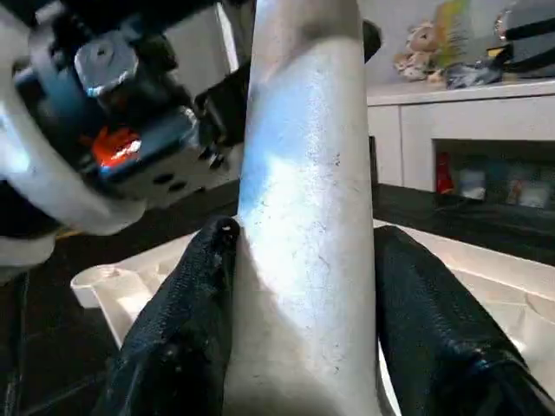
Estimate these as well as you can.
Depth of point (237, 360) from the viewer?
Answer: 8.2 centimeters, roughly.
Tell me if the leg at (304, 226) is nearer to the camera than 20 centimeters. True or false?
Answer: True.
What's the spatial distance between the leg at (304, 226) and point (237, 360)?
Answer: Around 3.7 centimeters, point to point.
